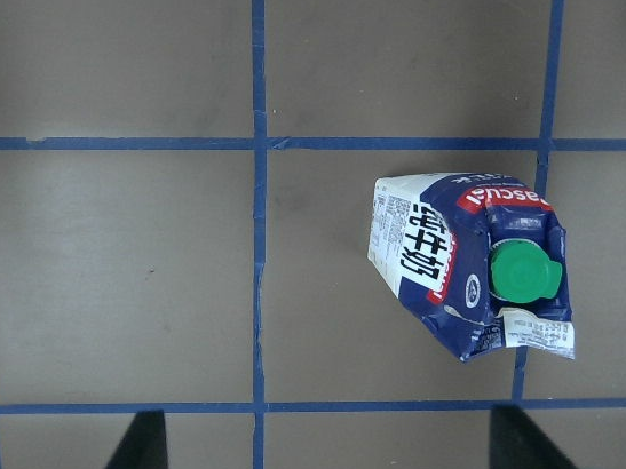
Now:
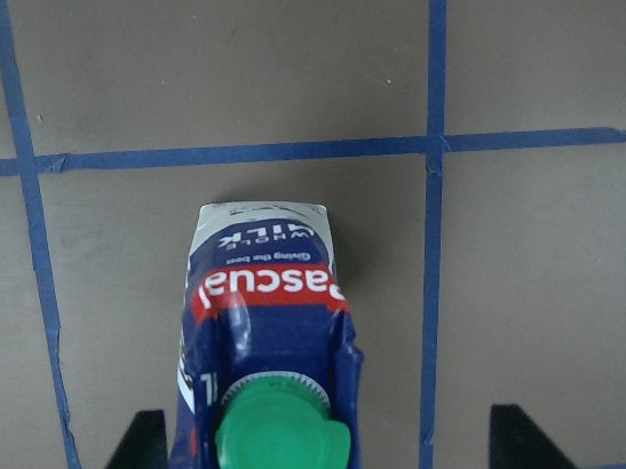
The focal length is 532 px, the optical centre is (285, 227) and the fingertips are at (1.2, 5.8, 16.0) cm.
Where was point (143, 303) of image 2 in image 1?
[327, 247]
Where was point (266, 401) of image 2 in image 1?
[518, 249]
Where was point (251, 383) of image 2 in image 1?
[506, 242]
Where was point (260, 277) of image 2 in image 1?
[502, 192]
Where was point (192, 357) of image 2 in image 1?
[472, 227]
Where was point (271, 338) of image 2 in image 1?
[515, 221]
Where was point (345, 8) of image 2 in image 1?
[490, 48]
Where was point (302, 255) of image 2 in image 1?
[519, 184]
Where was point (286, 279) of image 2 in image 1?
[516, 194]
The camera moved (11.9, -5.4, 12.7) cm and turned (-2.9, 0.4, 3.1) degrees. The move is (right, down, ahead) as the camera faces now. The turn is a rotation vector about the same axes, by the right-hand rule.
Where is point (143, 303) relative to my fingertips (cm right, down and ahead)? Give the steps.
Match in image 1: (327, 247)
Lens distortion: small
Corrected for the turn = (327, 247) rotated by (2.9, -0.4, -3.1) degrees = (324, 218)
Parallax in x = 324 − 143 = 181 px
Pixels from centre = 324 − 285 = 39 px
Depth = (focal length × move right − pixels from centre × move ahead) ÷ parallax = (532 × 11.9 − 39 × 12.7) ÷ 181 = (6330.8 − 495.3) ÷ 181 = 5835.5 ÷ 181 = 32.2 cm
Right of the camera = (x − centre x) × depth ÷ focal length = (143 − 285) × 32.2 ÷ 532 = -8.6 cm
Down from the camera = (y − centre y) × depth ÷ focal length = (303 − 227) × 32.2 ÷ 532 = 4.6 cm
From the fingertips = (right, down, depth) − fingertips = (-8.6, 4.6, 32.2) − (1.2, 5.8, 16.0) = (-9.8, -1.2, 16.2) cm
Between the fingers? no
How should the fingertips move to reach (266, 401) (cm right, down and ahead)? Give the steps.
Match in image 1: (518, 249)
Lens distortion: small
Corrected for the turn = (518, 249) rotated by (2.9, -0.4, -3.1) degrees = (514, 210)
Parallax in x = 514 − 266 = 248 px
Pixels from centre = 514 − 285 = 229 px
Depth = (focal length × move right − pixels from centre × move ahead) ÷ parallax = (532 × 11.9 − 229 × 12.7) ÷ 248 = (6330.8 − 2908.3) ÷ 248 = 3422.5 ÷ 248 = 13.8 cm
Right of the camera = (x − centre x) × depth ÷ focal length = (266 − 285) × 13.8 ÷ 532 = -0.5 cm
Down from the camera = (y − centre y) × depth ÷ focal length = (401 − 227) × 13.8 ÷ 532 = 4.5 cm
From the fingertips = (right, down, depth) − fingertips = (-0.5, 4.5, 13.8) − (1.2, 5.8, 16.0) = (-1.7, -1.3, -2.2) cm
Between the fingers? maybe
